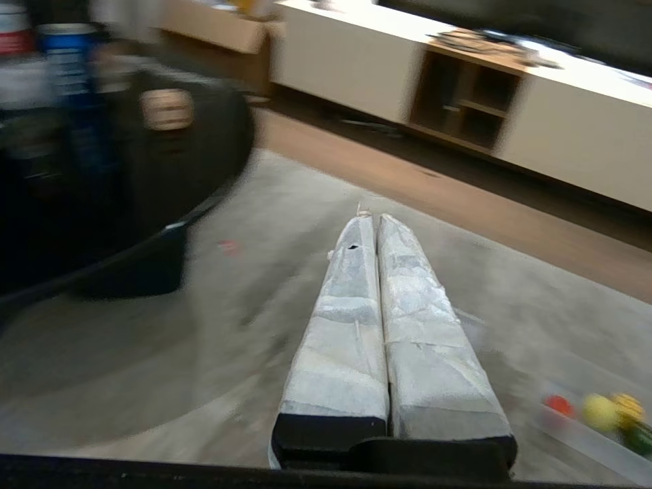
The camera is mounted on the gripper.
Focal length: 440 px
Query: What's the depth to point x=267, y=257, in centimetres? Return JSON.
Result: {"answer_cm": 116.5}
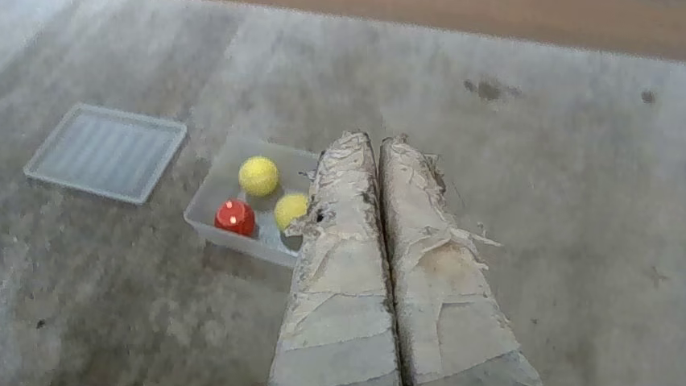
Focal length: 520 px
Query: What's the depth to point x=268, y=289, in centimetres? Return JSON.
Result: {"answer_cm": 80.3}
